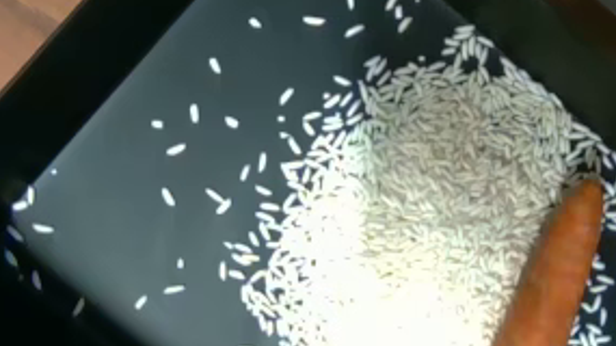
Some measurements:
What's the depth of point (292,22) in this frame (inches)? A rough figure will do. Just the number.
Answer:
10
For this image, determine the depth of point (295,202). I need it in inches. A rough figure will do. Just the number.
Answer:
10
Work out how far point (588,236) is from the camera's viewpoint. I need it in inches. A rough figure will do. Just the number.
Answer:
9
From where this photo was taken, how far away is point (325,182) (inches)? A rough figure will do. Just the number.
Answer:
10
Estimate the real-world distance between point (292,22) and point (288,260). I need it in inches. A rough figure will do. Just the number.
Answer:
3
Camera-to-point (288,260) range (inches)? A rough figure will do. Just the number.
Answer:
10
